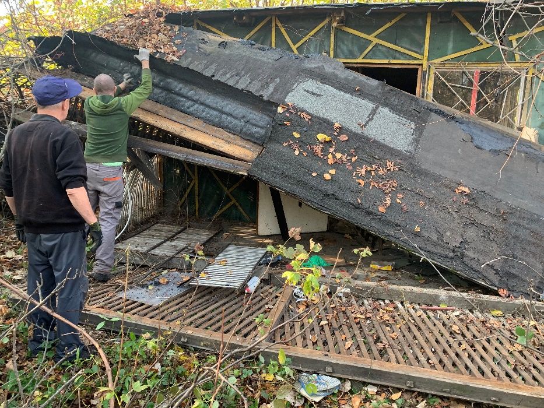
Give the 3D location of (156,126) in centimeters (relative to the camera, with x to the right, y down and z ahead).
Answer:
(-163, -109, 539)

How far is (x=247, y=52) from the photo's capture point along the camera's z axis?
21.2ft

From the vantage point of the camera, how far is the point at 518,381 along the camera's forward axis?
3.17 m

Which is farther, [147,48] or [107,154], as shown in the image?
[147,48]

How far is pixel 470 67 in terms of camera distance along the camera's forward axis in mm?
7316

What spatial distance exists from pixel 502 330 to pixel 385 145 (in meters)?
2.59

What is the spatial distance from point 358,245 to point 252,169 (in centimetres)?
264

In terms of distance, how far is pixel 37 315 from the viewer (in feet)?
11.0

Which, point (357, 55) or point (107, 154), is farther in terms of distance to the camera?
point (357, 55)

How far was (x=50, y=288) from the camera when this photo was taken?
332 cm

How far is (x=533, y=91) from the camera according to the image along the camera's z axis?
7.12m

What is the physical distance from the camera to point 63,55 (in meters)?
6.09

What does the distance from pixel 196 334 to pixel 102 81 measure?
3.25 m

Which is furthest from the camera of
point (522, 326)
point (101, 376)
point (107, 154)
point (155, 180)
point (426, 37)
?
point (426, 37)

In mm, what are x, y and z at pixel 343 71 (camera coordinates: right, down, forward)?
(1138, -2122, 6098)

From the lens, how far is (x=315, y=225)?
283 inches

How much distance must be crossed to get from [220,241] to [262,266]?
71.0 inches

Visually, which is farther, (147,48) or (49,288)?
(147,48)

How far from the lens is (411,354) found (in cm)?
351

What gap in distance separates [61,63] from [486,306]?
7.01 meters

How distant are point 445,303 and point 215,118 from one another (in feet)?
12.8

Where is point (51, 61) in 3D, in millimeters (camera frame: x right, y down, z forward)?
(-3524, -2280, 6094)

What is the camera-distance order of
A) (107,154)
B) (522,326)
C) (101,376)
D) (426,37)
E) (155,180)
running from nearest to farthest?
(101,376), (522,326), (107,154), (155,180), (426,37)
